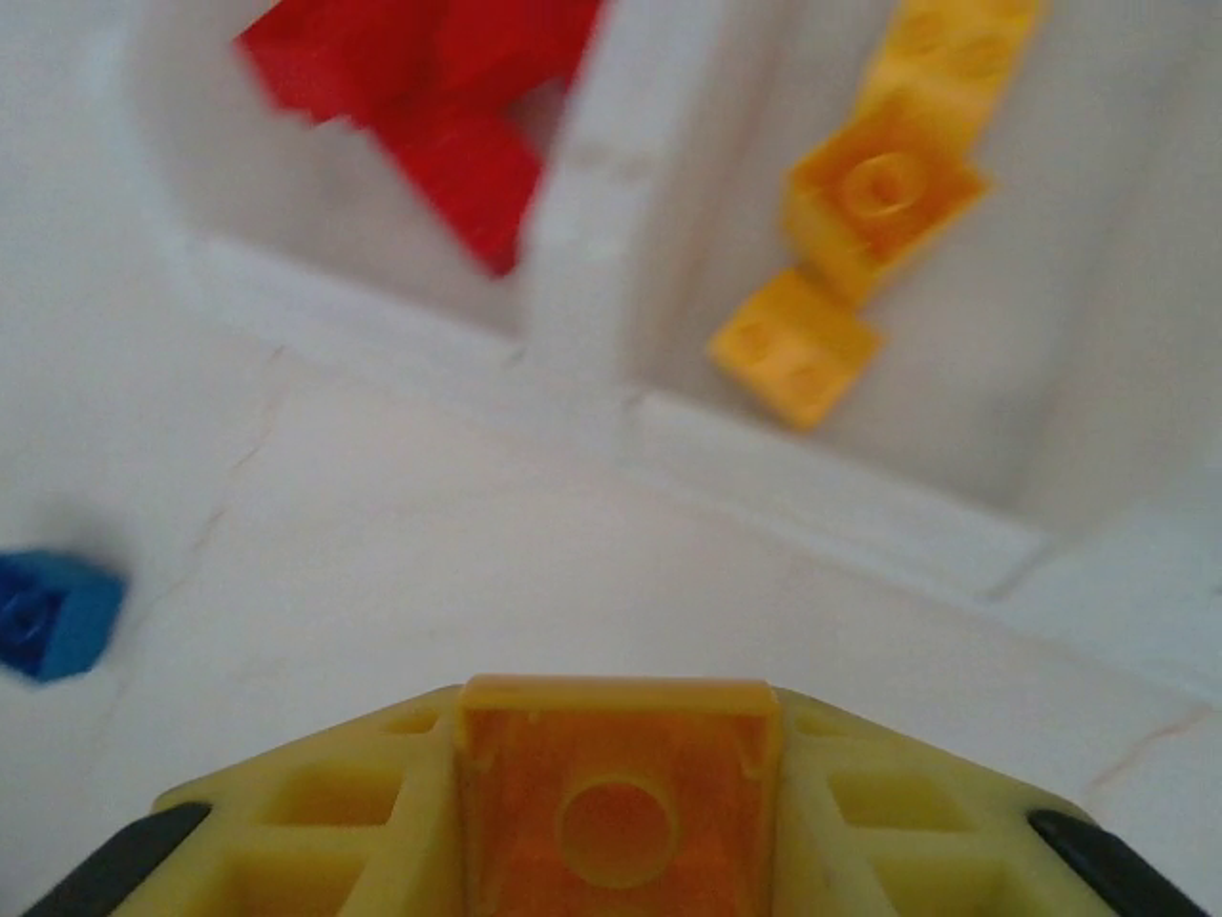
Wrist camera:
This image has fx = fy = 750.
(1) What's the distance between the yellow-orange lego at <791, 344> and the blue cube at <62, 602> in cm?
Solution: They're about 22.2 cm apart.
